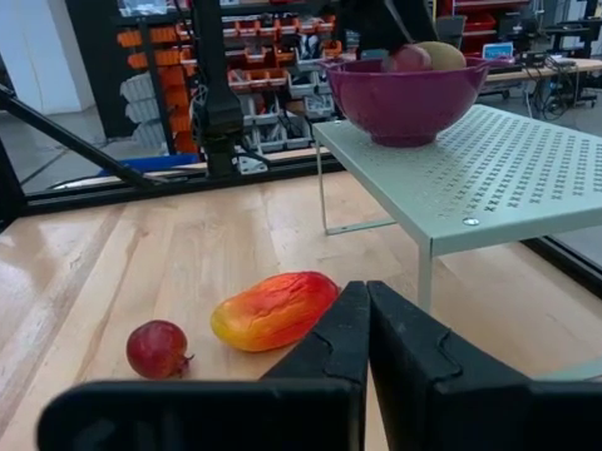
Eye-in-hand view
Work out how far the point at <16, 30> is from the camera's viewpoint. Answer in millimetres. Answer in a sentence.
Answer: That's 4413 millimetres.
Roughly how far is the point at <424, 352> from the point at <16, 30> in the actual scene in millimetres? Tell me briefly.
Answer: 5672 millimetres
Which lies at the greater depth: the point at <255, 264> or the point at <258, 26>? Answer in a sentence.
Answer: The farther one is the point at <258, 26>.
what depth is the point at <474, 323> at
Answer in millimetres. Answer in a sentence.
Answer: I'd estimate 379 millimetres.
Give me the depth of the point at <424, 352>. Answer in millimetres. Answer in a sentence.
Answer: It's roughly 65 millimetres from the lens.
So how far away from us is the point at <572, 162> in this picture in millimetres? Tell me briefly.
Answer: Around 308 millimetres.
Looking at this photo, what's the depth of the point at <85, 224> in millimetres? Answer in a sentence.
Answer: The depth is 684 millimetres.
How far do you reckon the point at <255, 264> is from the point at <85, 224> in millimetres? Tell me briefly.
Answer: About 344 millimetres, straight-line.
